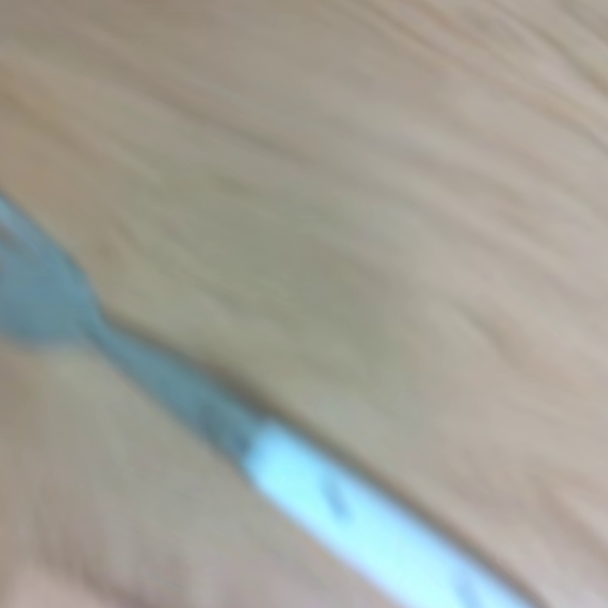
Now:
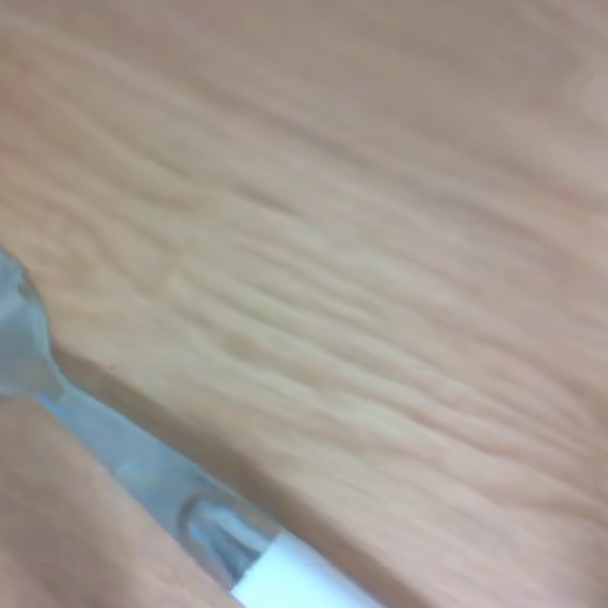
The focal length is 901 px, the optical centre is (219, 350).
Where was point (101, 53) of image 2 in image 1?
[132, 130]
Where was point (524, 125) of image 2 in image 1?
[437, 170]
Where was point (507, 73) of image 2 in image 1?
[423, 134]
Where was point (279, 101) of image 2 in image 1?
[264, 160]
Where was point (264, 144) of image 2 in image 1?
[256, 190]
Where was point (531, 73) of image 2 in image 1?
[440, 134]
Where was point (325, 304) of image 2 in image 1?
[307, 302]
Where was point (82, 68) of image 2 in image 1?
[118, 141]
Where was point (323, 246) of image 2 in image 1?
[303, 261]
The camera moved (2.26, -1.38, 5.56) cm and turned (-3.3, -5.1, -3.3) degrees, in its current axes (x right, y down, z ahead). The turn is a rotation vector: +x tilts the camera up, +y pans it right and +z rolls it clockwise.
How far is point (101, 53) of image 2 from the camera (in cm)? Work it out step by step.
Same point in image 1: (132, 130)
Lens distortion: small
Without the rotation = (132, 130) rotated by (3.3, 5.1, 3.3) degrees = (226, 73)
Parallax in x = 226 - 101 = 125 px
Pixels from centre = 226 - 219 = 7 px
Depth = (focal length × move right - pixels from centre × move ahead) / parallax = (901 × 2.26 - 7 × 5.56) / 125 = (2036.26 - 38.92) / 125 = 1997.34 / 125 = 16.0 cm
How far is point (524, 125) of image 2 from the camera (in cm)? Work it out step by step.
Same point in image 1: (437, 170)
Lens distortion: small
Without the rotation = (437, 170) rotated by (3.3, 5.1, 3.3) degrees = (540, 126)
Parallax in x = 540 - 524 = 16 px
Pixels from centre = 540 - 219 = 321 px
Depth = (focal length × move right - pixels from centre × move ahead) / parallax = (901 × 2.26 - 321 × 5.56) / 16 = (2036.26 - 1784.76) / 16 = 251.5 / 16 = 15.7 cm
